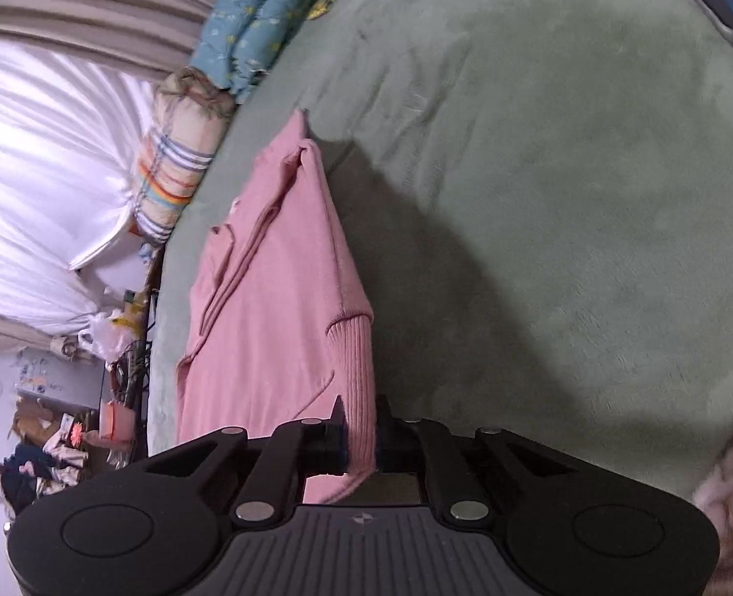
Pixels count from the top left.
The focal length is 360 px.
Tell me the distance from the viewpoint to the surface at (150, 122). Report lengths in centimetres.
About 141.7 cm

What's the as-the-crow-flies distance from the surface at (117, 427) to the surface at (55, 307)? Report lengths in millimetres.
About 1677 mm

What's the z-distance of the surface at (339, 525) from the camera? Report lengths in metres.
About 0.055 m

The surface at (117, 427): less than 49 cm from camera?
No

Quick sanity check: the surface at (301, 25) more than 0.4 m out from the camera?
Yes

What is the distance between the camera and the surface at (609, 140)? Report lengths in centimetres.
About 14.3 cm

